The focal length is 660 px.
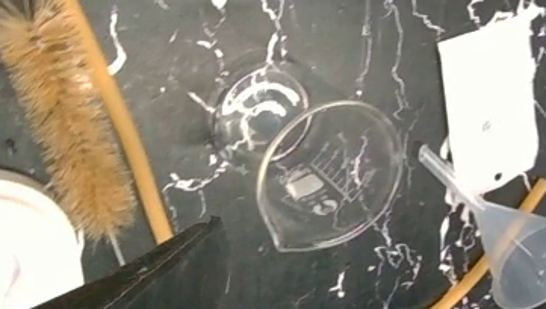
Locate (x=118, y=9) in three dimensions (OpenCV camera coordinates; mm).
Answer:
(-56, -54, 260)

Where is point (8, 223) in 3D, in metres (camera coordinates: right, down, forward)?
(-0.096, 0.026, 0.264)

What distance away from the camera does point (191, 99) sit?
28.2 centimetres

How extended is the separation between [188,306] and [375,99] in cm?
20.7

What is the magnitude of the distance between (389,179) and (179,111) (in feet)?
0.379

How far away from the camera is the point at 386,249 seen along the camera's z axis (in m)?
0.352

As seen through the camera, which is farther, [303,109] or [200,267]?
[303,109]

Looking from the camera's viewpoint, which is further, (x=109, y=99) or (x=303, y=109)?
(x=303, y=109)

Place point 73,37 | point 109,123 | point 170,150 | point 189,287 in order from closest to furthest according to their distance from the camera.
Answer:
point 189,287
point 73,37
point 109,123
point 170,150

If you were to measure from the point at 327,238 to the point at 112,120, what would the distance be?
124 millimetres

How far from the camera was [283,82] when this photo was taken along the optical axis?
11.59 inches

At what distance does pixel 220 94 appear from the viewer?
11.27 inches

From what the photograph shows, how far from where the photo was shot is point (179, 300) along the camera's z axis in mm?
121

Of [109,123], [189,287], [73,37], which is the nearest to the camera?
[189,287]

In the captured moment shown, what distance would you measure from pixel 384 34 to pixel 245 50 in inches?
2.67

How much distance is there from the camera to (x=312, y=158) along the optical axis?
314mm

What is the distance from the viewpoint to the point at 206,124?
0.289 m

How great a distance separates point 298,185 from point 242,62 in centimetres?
6.7

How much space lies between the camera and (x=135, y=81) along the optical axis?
0.891 feet

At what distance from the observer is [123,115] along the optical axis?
0.890 feet

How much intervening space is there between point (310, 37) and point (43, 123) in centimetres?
11.3

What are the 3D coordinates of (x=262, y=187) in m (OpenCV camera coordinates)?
(-0.004, 0.015, 0.310)

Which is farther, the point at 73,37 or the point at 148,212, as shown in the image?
the point at 148,212
